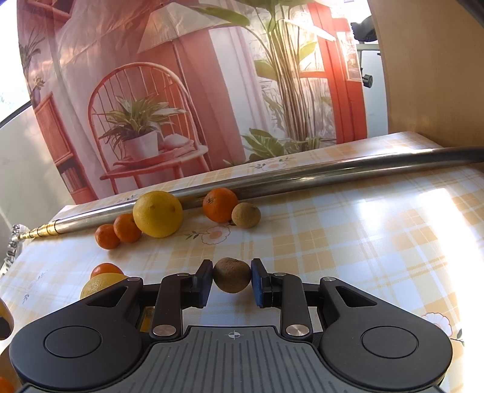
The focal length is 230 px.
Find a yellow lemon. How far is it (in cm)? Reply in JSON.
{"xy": [157, 210], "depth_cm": 23.3}
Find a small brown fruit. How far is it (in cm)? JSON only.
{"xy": [232, 274], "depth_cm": 12.8}
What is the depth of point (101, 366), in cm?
3.8
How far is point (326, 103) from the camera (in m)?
0.534
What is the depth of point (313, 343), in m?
0.053
